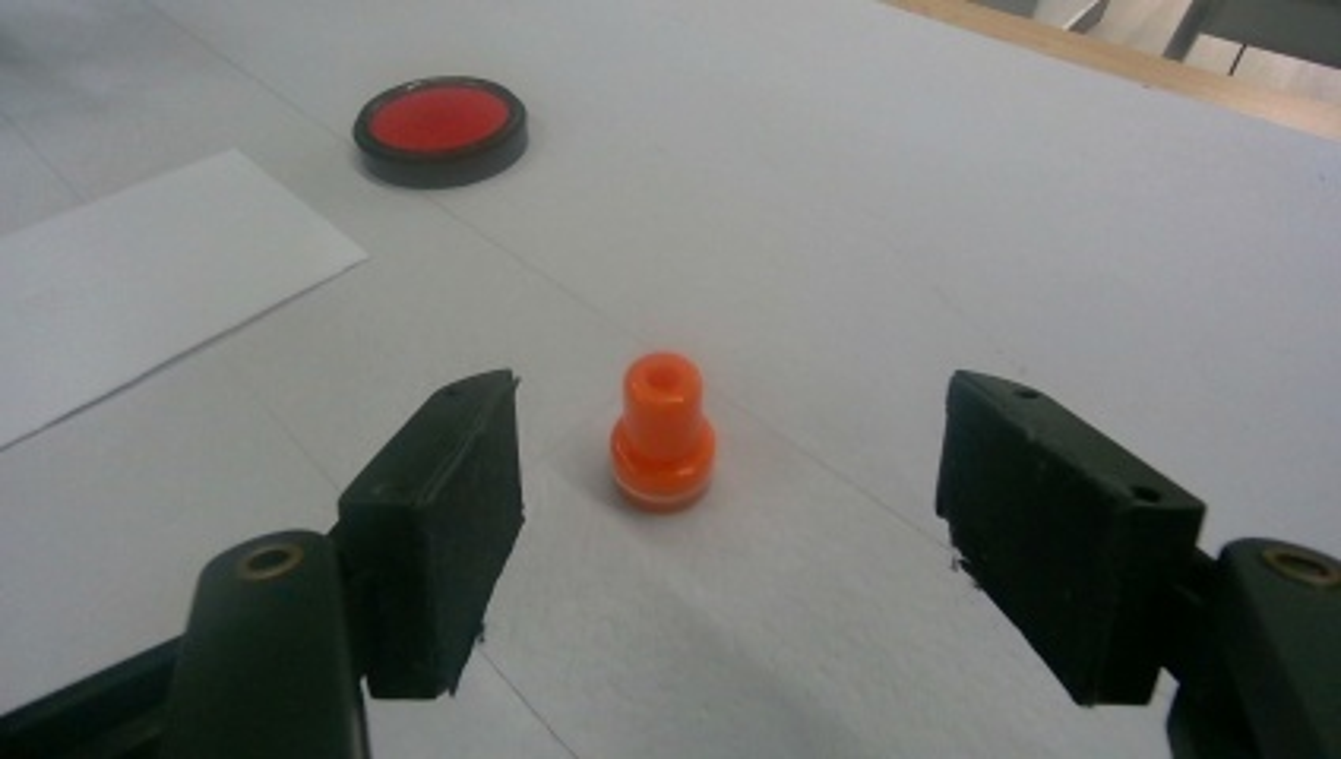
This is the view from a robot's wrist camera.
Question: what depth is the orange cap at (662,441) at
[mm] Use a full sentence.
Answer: The depth of the orange cap at (662,441) is 158 mm.

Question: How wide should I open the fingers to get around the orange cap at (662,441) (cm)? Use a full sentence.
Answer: To fit around the orange cap at (662,441), the fingers should spread 2.4 cm.

